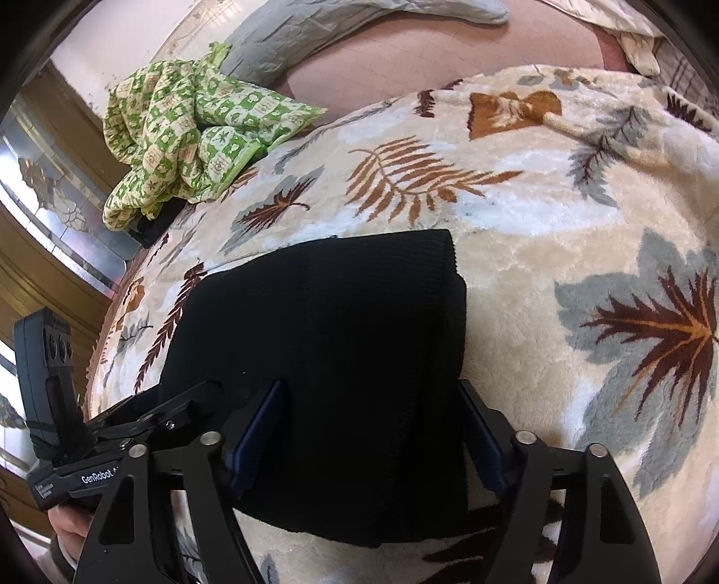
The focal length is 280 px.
Q1. Give me the range from the camera to the point at (431, 226). Report lengths in meters.
A1. approx. 0.181 meters

Q2. Tell which is farther away: the point at (240, 476) or the point at (598, 344).
A2. the point at (598, 344)

Q3. Is the point at (432, 450) nearer than 0.18 meters to the camera or not?
A3. yes

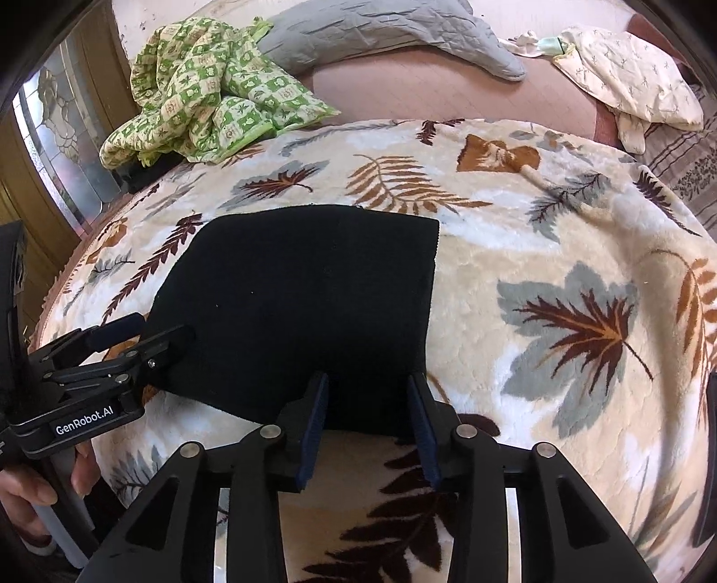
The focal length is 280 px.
Q4. Give me the range from the camera to the point at (349, 388). Report lengths in meters.
A4. approx. 0.130 meters

Q5. Tell which is farther away: the point at (301, 481) or the point at (318, 346).
A5. the point at (318, 346)

Q6. Is the point at (386, 266) nearer than 0.36 meters to the camera or not?
A6. yes

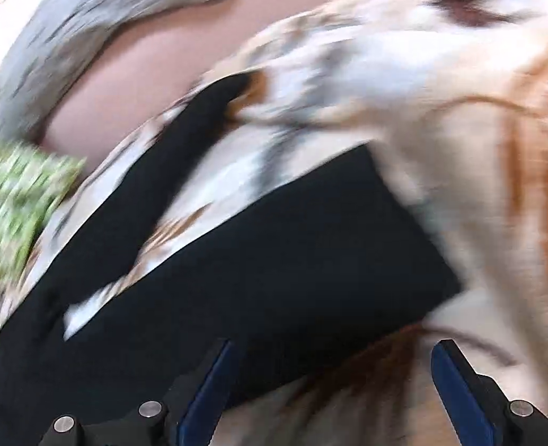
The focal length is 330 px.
Q7. Give me the range from the camera to the point at (533, 196). Report lengths in meters.
A7. approx. 0.089 meters

Q8. Tell which is farther away: the point at (408, 236) or the point at (235, 193).
A8. the point at (235, 193)

Q9. Is the point at (397, 403) nearer than 0.26 meters to the camera or not?
A9. yes

